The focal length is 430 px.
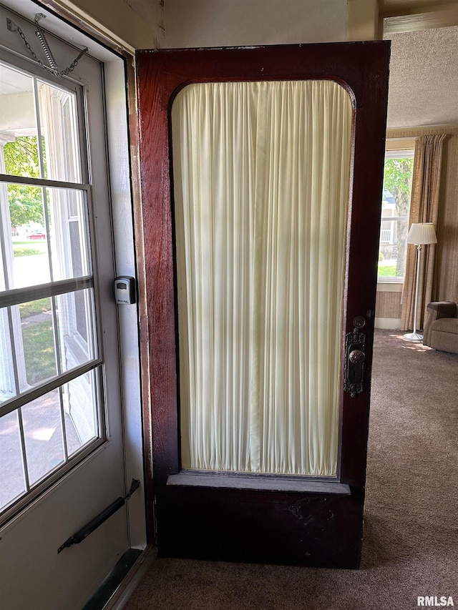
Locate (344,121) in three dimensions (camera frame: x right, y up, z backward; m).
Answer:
(0.40, 0.63, -1.47)

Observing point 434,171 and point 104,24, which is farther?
point 434,171

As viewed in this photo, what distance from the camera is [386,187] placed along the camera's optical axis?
5.62m

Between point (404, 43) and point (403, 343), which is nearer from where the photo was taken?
point (404, 43)

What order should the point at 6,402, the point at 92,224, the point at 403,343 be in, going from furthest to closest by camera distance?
the point at 403,343 > the point at 92,224 > the point at 6,402

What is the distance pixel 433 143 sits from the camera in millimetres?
5031

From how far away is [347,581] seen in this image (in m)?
1.67

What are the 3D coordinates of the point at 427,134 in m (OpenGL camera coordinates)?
(2.36, 2.02, -5.07)

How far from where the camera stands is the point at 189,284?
162 centimetres

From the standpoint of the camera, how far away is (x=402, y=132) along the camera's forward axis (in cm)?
521

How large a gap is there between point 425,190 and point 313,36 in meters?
4.16

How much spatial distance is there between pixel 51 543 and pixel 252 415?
80 centimetres

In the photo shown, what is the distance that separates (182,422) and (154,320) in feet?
1.42

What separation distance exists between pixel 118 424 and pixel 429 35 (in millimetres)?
2906

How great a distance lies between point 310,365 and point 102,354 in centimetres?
78

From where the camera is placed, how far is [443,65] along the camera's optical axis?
10.4ft

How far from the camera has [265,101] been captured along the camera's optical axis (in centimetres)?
148

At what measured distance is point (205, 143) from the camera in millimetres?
1514

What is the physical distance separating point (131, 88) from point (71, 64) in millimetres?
228

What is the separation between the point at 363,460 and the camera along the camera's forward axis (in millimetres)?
1630

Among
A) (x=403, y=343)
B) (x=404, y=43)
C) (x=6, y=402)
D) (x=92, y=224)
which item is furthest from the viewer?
(x=403, y=343)

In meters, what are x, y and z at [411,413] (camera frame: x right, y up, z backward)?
(1.34, -0.80, -3.15)

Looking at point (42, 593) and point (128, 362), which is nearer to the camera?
point (42, 593)
